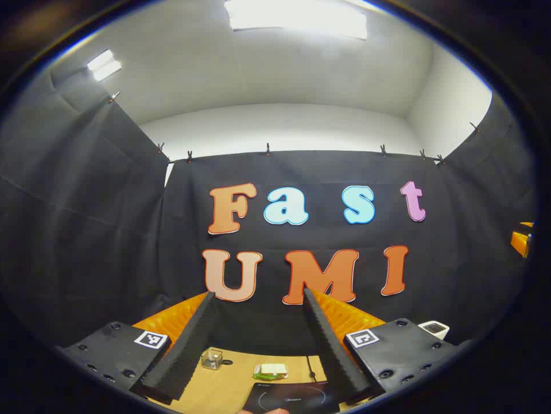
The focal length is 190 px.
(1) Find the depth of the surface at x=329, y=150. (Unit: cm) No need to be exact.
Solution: 106
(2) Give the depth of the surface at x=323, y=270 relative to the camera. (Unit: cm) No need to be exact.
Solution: 74
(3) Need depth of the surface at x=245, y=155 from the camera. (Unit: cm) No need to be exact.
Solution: 111
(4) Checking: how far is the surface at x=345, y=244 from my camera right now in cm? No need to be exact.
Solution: 78
